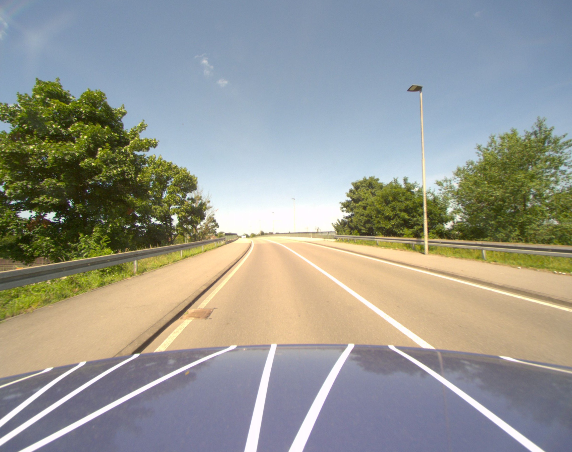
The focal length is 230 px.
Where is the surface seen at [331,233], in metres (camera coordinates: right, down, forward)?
(5.23, 0.91, 26.77)

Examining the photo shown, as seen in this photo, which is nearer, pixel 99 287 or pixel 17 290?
pixel 17 290

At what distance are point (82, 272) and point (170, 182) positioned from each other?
20.0 meters

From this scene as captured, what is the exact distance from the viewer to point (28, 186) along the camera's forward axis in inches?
366

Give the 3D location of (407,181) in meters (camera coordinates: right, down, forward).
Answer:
(9.84, -3.60, 19.27)

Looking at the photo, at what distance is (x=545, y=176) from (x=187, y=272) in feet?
48.7

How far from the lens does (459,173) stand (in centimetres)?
1289

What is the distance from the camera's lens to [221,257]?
41.8 ft

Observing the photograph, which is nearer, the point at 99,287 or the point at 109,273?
the point at 99,287

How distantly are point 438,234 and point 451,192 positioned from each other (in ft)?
19.2

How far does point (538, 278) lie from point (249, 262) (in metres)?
10.1

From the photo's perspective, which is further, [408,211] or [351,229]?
[351,229]

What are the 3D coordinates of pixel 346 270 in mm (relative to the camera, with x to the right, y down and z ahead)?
(2327, 1710, 8934)

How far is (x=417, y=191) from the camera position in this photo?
20094mm

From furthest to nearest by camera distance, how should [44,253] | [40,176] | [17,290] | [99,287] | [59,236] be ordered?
[59,236] → [40,176] → [44,253] → [99,287] → [17,290]

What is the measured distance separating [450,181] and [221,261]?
13.1 m

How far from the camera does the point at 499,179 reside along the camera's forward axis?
35.1ft

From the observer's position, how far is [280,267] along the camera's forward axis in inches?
389

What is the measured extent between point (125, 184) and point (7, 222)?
17.7ft

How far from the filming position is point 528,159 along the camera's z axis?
9306 mm

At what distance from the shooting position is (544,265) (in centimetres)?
745

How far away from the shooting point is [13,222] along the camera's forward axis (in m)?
9.93

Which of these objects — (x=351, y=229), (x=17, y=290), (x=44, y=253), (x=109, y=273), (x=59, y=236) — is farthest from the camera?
(x=351, y=229)
